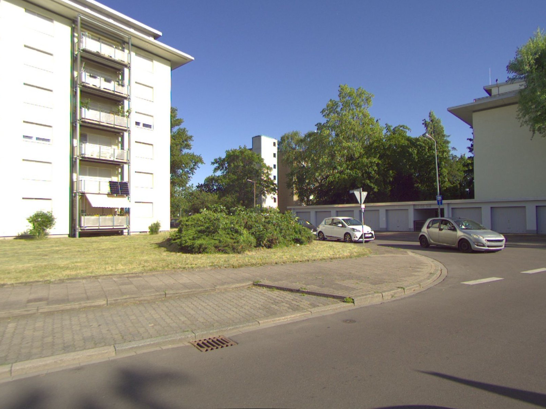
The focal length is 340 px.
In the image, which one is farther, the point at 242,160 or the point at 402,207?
the point at 242,160

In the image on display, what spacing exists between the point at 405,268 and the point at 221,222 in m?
6.63

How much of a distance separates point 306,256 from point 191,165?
63.9 meters

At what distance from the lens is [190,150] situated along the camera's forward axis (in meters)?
73.4

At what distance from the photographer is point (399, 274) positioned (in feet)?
27.3

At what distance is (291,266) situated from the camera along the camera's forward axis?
885 centimetres

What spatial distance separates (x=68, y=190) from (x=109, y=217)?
3791 millimetres

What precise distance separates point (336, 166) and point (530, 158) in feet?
60.7

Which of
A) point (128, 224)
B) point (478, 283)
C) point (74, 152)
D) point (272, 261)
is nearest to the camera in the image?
point (478, 283)

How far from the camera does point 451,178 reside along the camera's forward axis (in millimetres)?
79815

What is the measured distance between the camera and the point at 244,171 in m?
62.4

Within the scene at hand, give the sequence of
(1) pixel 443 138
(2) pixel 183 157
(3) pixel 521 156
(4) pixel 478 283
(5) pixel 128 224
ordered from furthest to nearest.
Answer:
1. (1) pixel 443 138
2. (2) pixel 183 157
3. (3) pixel 521 156
4. (5) pixel 128 224
5. (4) pixel 478 283

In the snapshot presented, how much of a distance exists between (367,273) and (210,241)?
18.3ft

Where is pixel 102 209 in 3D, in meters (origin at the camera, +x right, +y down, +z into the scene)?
(-15.23, 0.45, 29.22)

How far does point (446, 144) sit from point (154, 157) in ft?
235

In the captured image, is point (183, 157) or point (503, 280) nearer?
point (503, 280)

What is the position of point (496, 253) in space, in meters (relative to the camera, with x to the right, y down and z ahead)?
(8.58, 1.81, 13.35)

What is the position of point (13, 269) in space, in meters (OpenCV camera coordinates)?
(-6.03, 1.45, 7.53)

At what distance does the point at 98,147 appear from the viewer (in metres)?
26.9

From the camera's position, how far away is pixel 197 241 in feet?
37.5

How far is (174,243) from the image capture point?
1423 cm

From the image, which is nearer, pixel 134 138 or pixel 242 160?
pixel 134 138

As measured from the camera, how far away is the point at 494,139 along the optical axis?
33.9m
